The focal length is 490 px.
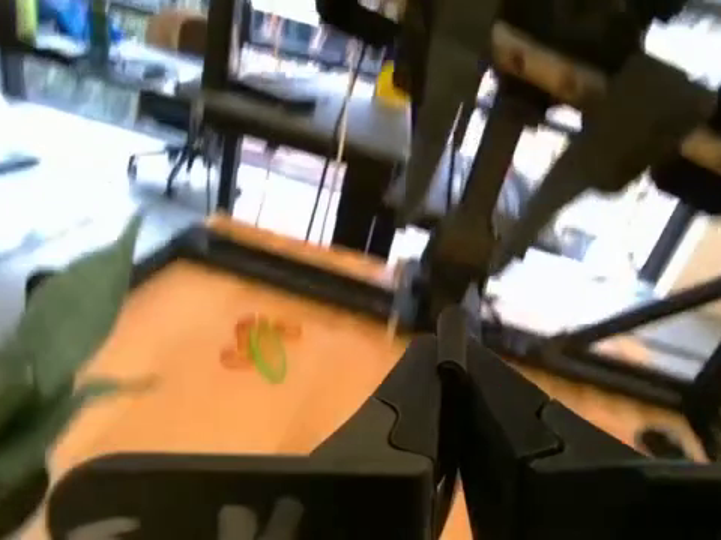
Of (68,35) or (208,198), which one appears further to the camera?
(208,198)

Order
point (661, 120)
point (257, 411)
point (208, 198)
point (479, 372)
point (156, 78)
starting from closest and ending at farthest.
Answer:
point (479, 372), point (661, 120), point (257, 411), point (156, 78), point (208, 198)

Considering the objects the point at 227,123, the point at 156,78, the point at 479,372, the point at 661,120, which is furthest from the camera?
the point at 156,78

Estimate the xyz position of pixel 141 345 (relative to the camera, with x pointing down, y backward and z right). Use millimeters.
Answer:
(79, -516, -227)

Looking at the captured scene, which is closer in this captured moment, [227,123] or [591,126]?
[591,126]

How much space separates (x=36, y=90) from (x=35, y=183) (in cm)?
127.5

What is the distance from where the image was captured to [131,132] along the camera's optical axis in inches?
138.97

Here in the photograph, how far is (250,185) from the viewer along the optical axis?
9.889 feet

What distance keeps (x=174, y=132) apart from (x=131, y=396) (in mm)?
3348

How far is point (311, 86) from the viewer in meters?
1.160

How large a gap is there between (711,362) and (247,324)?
1.891ft

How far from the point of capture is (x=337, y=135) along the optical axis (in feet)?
2.983

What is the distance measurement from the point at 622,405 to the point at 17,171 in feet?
10.636

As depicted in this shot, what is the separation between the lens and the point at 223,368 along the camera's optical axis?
51.3 centimetres

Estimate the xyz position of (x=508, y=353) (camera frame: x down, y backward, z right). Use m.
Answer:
(0.111, -0.634, 0.197)

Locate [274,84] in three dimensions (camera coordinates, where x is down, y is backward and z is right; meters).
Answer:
(-0.396, -1.049, -0.183)

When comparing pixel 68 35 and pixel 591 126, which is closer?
pixel 591 126

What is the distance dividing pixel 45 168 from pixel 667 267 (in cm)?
392.0

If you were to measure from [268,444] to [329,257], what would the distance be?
1.294 feet

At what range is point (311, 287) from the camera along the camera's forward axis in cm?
67.2

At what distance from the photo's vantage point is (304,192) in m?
3.098

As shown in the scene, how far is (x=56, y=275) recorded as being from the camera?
0.888 feet

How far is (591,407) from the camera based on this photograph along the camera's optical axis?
589mm
